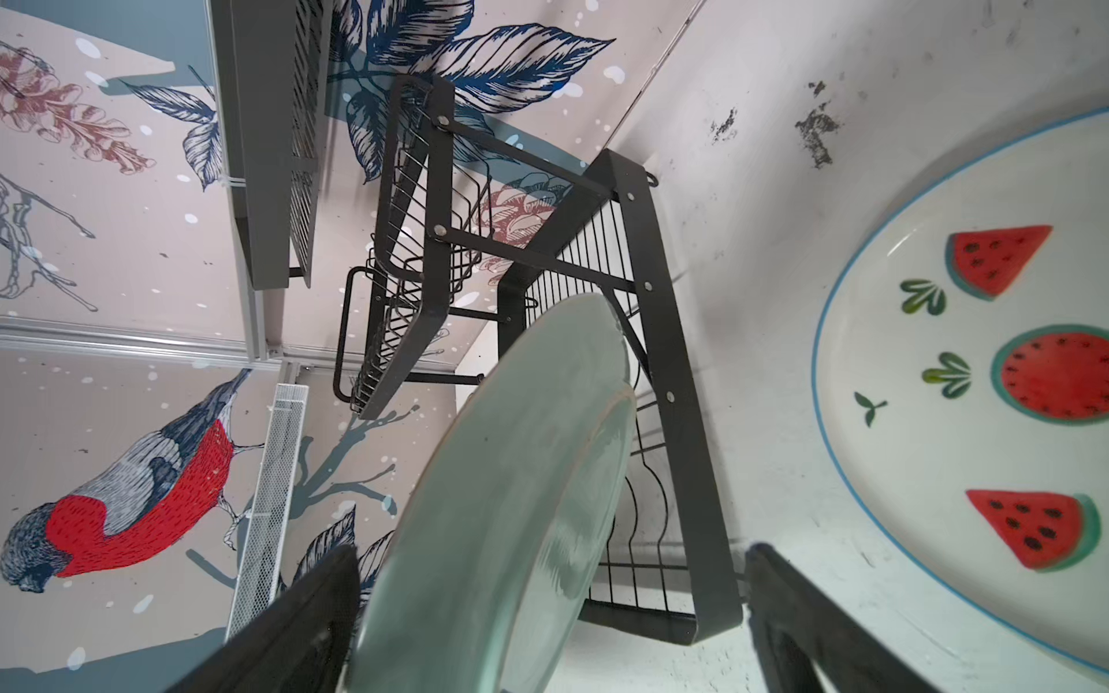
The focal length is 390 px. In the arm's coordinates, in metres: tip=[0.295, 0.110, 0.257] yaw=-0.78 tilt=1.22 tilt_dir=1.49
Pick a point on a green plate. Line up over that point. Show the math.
Green plate: pixel (510, 480)
Spot straight below the gripper: (923, 520)
Offset right in the picture ≈ -0.007 m
Offset up in the picture ≈ 0.018 m
Picture right, in the arm's axes = (cos(yaw), sin(yaw)) = (cos(-0.78), sin(-0.78)) = (0.711, -0.703)
Picture up, in the arm's axes = (-sin(yaw), cos(yaw)) = (0.703, 0.711)
Move = offset right × picture right + offset up × picture up = -0.007 × (0.711, -0.703) + 0.018 × (0.703, 0.711) = (0.008, 0.018) m
Target = tip + move = (0.295, 0.110) + (0.008, 0.018) = (0.303, 0.128) m
Distance to move = √(0.008² + 0.018²) = 0.01970 m
Lined up already (within 0.02 m)? 0.01970 < 0.02, so yes
